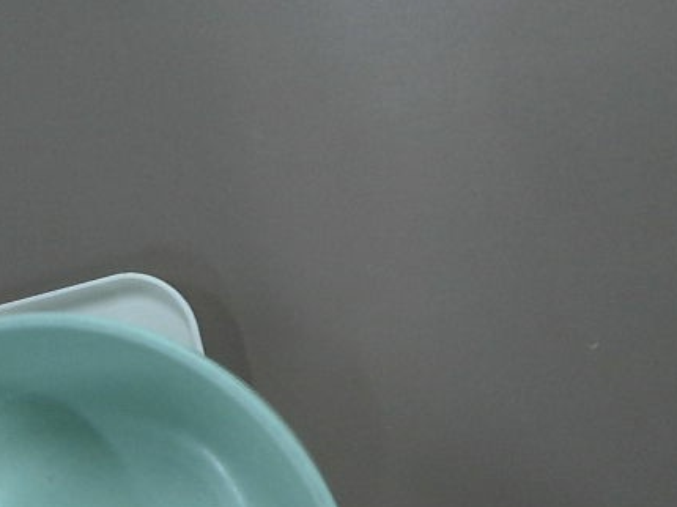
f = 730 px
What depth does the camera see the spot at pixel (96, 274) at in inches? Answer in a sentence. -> The camera depth at the spot at pixel (96, 274) is 14.4 inches.
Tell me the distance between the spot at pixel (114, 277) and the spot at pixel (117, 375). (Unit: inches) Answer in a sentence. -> As the crow flies, the spot at pixel (114, 277) to the spot at pixel (117, 375) is 5.9 inches.
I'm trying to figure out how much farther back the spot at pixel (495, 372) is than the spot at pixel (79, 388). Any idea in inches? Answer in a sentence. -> The front-to-back separation from the spot at pixel (79, 388) back to the spot at pixel (495, 372) is 5.4 inches.
